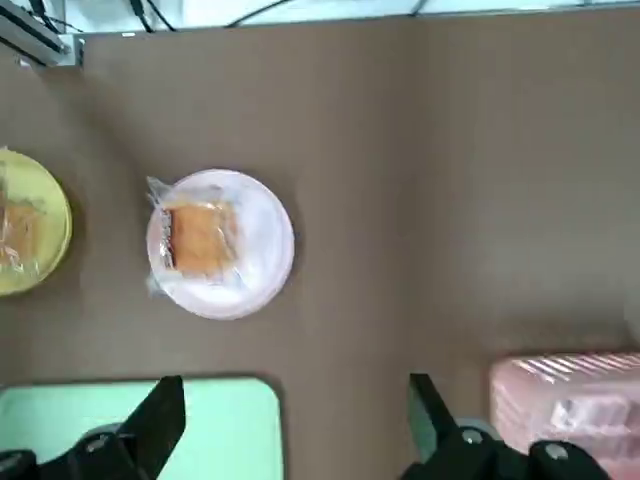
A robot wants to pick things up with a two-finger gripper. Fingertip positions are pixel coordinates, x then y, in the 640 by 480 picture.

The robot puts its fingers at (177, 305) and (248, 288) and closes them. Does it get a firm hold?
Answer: No

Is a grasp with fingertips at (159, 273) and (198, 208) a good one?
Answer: No

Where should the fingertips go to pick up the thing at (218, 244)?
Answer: [[180, 275], [200, 199]]

